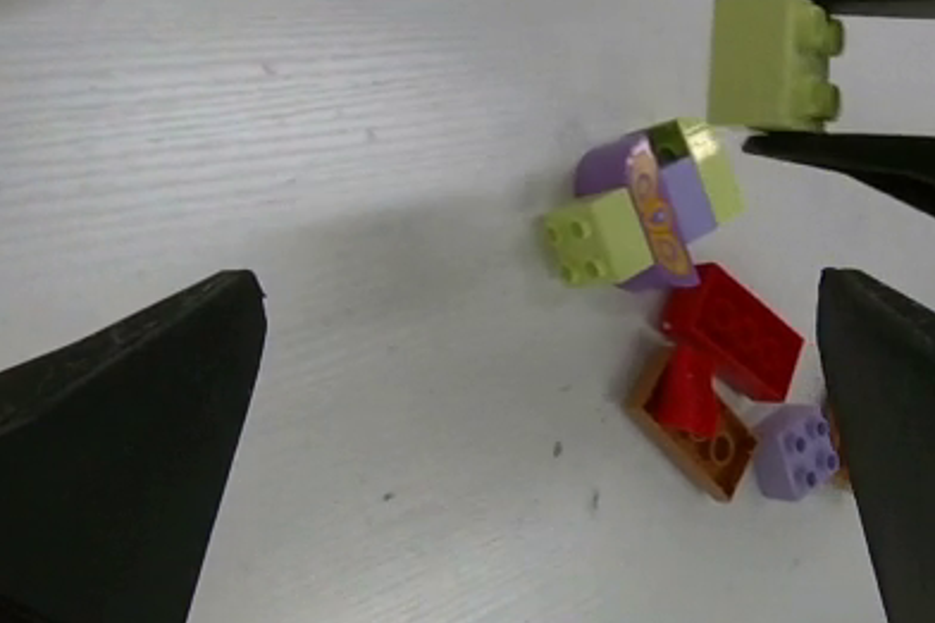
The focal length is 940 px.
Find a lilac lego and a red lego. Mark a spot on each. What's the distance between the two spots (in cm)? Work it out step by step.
Lilac lego: pixel (793, 447), depth ≈ 40.3 cm
Red lego: pixel (738, 330), depth ≈ 39.4 cm
Difference in the image plane ≈ 5.8 cm
Depth difference = 40.3 - 39.4 = 0.9 cm
Distance = √(difference in the image plane² + depth difference²) = √(5.8² + 0.9²) = 5.9 cm
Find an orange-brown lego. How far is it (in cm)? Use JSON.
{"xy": [688, 442], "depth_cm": 38.6}
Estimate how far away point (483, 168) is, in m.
0.354
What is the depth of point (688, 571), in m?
0.384
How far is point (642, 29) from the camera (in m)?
0.417
